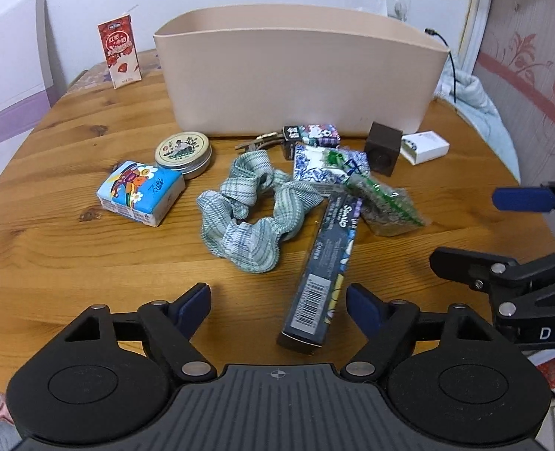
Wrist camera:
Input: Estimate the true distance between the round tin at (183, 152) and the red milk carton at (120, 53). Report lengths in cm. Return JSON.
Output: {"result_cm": 32}
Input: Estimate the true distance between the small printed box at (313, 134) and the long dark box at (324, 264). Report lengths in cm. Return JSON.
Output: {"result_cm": 14}
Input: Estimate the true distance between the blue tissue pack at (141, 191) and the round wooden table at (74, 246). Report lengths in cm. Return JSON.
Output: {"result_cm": 8}
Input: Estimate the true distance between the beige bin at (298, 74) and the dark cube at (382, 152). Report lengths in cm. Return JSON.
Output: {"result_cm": 10}
